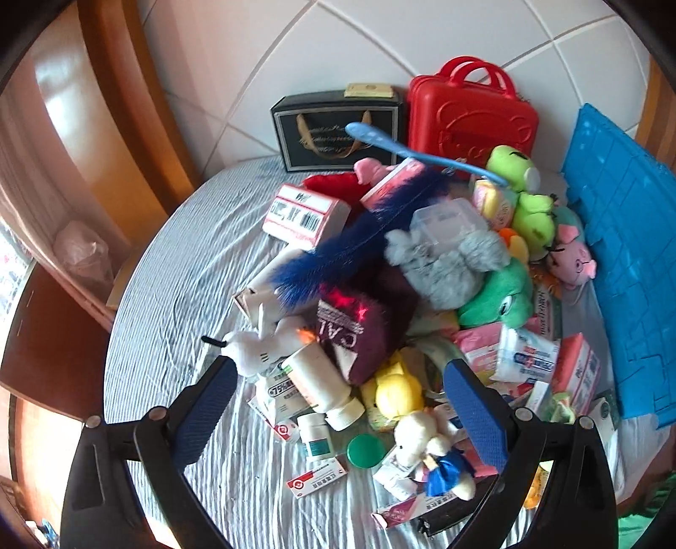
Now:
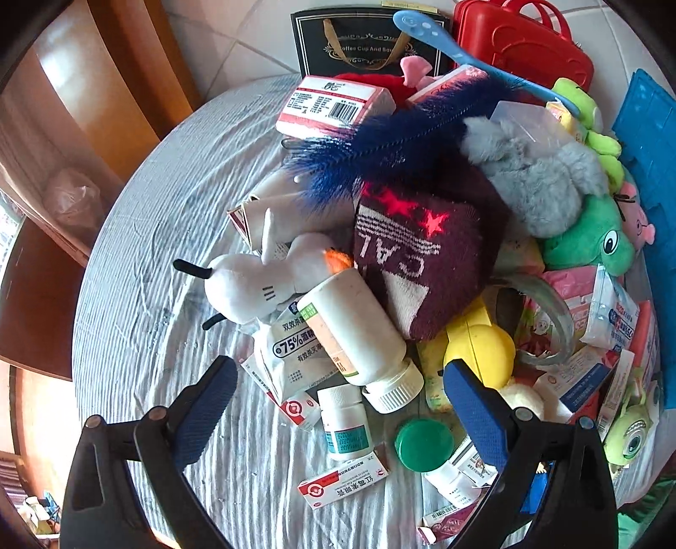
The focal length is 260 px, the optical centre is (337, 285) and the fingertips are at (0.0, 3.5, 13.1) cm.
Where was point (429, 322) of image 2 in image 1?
[358, 374]
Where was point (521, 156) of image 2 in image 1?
[425, 257]
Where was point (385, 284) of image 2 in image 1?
[334, 351]
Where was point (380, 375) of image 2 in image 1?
[332, 406]
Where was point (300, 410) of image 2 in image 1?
[286, 430]
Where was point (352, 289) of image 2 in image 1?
[313, 355]
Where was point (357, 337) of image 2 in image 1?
[317, 383]
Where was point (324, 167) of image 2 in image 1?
[291, 281]
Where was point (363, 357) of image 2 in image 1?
[321, 396]
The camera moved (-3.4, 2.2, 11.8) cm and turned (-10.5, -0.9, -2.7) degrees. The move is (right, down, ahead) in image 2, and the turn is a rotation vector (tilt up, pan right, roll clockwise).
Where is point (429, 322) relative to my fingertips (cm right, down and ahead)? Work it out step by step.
Same point in image 1: (358, 374)
Lens distortion: small
Corrected for the turn = (358, 374) rotated by (10.5, 0.9, 2.7) degrees = (358, 324)
Disparity in x = 358 − 429 = -71 px
Pixels from centre = 358 − 337 = 21 px
Depth = (focal length × move right − pixels from centre × move ahead) ÷ disparity = (260 × (-3.4) − 21 × 11.8) ÷ (-71) = (-884 − 247.8) ÷ (-71) = -1131.8 ÷ (-71) = 15.9 cm
Right of the camera ≈ 5.9 cm
Down from the camera ≈ 2.4 cm
From the fingertips = (right, down, depth) − fingertips = (5.9, 2.4, 15.9) − (0.0, 3.5, 13.1) = (5.9, -1.1, 2.8) cm
Between the fingers? no
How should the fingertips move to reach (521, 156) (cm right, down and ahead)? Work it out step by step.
Same point in image 1: (425, 257)
Lens distortion: too large to triangulate
Depth by eye ≈ 13.8 cm
Right of the camera ≈ 13.6 cm
Down from the camera ≈ -9.5 cm
From the fingertips = (right, down, depth) − fingertips = (13.6, -9.5, 13.8) − (0.0, 3.5, 13.1) = (13.6, -13.0, 0.7) cm
Between the fingers? no
